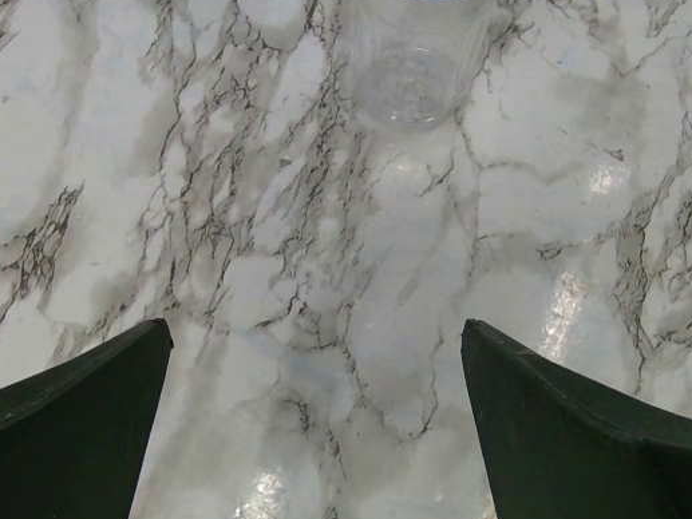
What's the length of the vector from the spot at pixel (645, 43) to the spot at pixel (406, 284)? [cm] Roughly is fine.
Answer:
20
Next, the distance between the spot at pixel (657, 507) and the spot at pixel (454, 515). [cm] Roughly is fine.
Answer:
20
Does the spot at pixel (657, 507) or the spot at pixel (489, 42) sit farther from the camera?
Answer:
spot at pixel (489, 42)
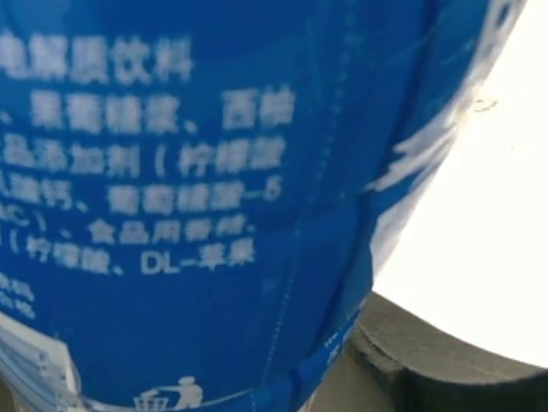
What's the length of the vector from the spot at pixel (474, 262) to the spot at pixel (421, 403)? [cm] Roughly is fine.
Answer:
16
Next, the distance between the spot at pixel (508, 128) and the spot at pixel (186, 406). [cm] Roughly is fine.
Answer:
19
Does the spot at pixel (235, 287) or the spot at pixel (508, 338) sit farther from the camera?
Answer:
spot at pixel (508, 338)
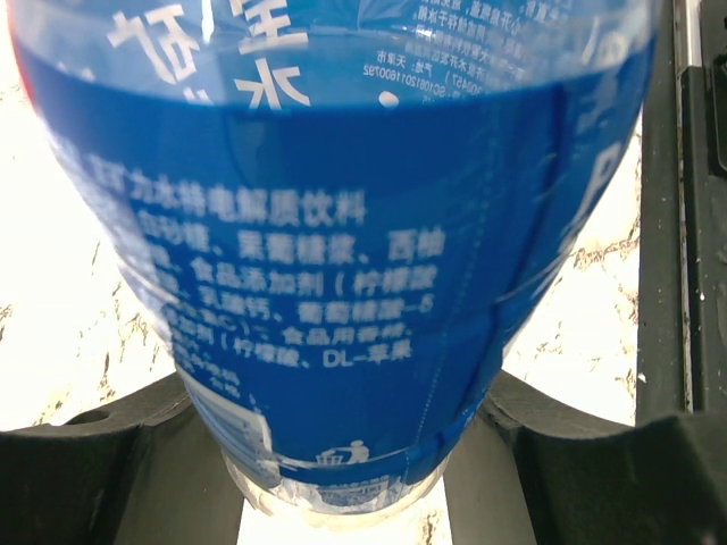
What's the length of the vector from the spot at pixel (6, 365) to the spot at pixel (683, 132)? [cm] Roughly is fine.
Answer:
49
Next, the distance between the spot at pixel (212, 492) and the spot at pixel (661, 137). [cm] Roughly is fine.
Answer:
38
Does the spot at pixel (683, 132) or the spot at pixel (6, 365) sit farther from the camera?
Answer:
spot at pixel (683, 132)
